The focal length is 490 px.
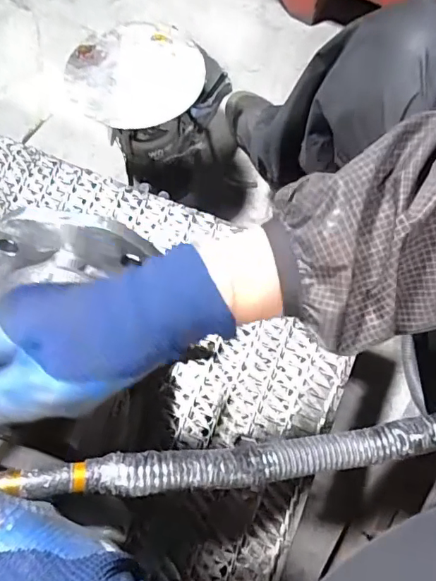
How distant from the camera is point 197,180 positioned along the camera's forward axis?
76.3cm

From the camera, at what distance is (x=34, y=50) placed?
0.93m

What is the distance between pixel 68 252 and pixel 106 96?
0.28 metres

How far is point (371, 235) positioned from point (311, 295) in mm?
41

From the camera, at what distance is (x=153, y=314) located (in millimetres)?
234

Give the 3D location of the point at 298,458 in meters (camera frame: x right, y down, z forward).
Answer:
(0.045, 0.096, 0.278)

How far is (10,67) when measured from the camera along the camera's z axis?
90.4 cm

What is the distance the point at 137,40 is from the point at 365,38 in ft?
1.11

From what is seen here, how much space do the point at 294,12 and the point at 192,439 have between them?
2.811 feet

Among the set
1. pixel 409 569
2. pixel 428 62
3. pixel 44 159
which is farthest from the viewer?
pixel 44 159

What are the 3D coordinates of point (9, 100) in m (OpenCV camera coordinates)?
(-0.375, -0.342, 0.886)

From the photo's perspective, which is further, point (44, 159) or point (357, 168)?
point (44, 159)

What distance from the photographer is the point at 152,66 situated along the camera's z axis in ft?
1.97

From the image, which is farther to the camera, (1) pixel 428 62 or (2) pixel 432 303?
(1) pixel 428 62

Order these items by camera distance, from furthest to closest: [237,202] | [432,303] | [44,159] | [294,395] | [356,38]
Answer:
[237,202], [44,159], [294,395], [356,38], [432,303]

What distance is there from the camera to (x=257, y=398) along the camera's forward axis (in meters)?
0.49

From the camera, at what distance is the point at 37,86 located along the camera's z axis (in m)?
0.89

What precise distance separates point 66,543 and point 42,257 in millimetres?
245

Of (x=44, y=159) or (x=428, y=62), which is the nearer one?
(x=428, y=62)

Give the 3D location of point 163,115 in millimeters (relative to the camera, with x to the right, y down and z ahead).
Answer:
(-64, -205, 580)

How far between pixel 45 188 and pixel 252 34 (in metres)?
0.58

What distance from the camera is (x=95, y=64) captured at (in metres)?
0.60

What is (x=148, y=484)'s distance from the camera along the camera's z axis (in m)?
0.25
